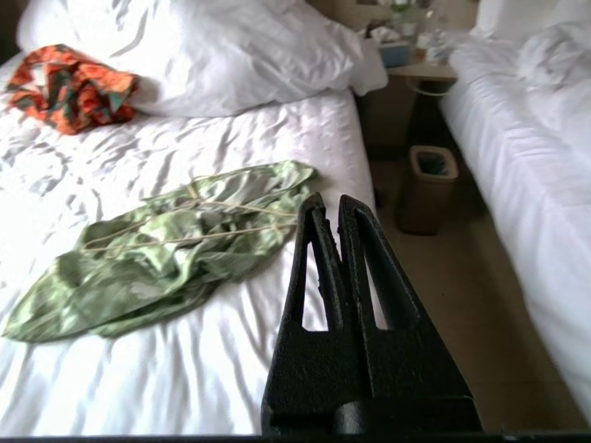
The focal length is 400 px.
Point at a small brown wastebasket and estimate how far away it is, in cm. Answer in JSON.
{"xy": [431, 168], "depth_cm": 161.8}
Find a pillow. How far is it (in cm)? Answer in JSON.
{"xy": [226, 56], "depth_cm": 106.9}
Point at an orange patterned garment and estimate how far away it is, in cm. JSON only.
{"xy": [73, 93], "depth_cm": 101.1}
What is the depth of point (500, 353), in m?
1.312
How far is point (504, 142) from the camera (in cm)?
122.3
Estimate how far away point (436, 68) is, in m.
1.700
